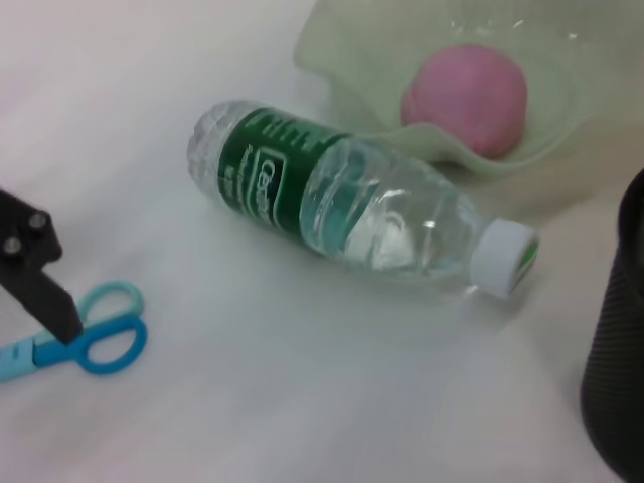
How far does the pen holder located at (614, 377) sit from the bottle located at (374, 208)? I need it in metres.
0.113
